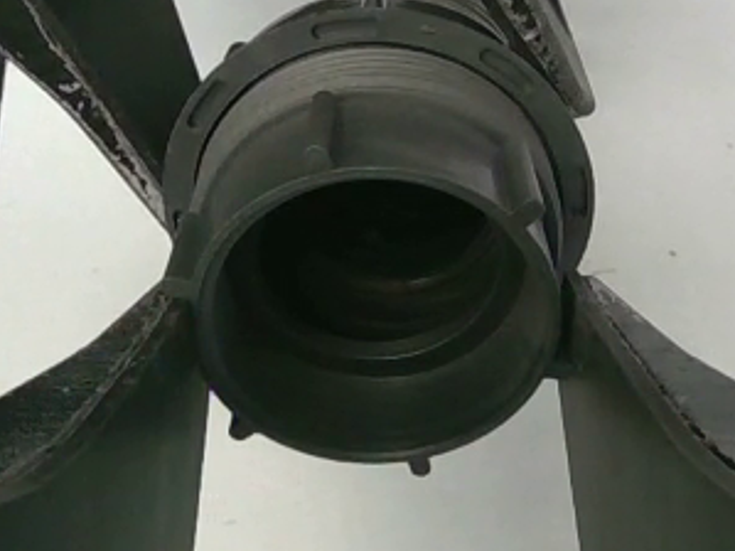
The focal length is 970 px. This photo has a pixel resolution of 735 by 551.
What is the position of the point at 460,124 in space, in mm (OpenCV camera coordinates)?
(14, -24, 146)

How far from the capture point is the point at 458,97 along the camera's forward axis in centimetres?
14.9

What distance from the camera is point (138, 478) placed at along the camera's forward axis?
0.10m

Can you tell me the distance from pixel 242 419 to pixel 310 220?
0.128 feet

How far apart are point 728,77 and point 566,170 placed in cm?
26.7

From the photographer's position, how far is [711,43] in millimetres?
406

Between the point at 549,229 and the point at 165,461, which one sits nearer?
the point at 165,461

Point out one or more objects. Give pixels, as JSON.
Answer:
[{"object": "ring nut", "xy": [382, 107]}]

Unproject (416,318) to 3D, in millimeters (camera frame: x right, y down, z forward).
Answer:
(8, 7, 170)

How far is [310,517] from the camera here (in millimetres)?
333

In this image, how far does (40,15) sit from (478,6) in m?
0.08

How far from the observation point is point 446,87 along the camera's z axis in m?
0.15

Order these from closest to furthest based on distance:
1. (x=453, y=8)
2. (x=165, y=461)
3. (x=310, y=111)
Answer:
(x=165, y=461) → (x=310, y=111) → (x=453, y=8)

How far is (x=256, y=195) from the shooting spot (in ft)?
0.45

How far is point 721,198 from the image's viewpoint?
1.233 ft

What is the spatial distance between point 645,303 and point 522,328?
0.22 m

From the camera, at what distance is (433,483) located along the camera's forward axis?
0.34m

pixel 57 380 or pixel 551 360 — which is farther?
pixel 551 360
